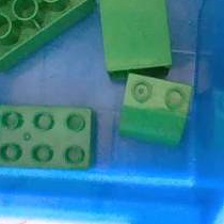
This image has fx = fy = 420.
Is it pixel (222, 210) or the green bricks seen at (25, 8) that's closer to the camera?
Answer: pixel (222, 210)
At what distance from the camera does pixel (215, 158) appear in inches?
Answer: 6.5
What's the range from the camera to pixel (179, 31) in inches?
Answer: 8.9
Compute the depth of pixel (29, 106) in camera coordinates. (Unit: inches)
Answer: 8.4
Depth to pixel (50, 184), please. (Unit: inches)
Answer: 7.7
So how far away from us is pixel (57, 29) in this picture in inches?
Answer: 8.7
How far from the camera would you say pixel (127, 127) is in inches?
Answer: 8.2
Not the pixel distance, the real one: how far is pixel (57, 29) from pixel (215, 158) in inches?
Answer: 4.2
